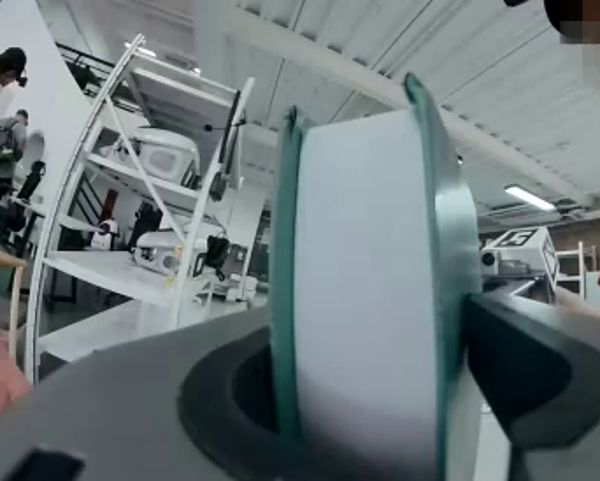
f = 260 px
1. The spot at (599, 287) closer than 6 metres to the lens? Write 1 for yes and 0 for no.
1
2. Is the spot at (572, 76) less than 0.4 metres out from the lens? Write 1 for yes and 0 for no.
0
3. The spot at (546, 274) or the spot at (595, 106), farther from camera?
the spot at (595, 106)
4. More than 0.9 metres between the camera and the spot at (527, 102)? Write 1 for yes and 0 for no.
1
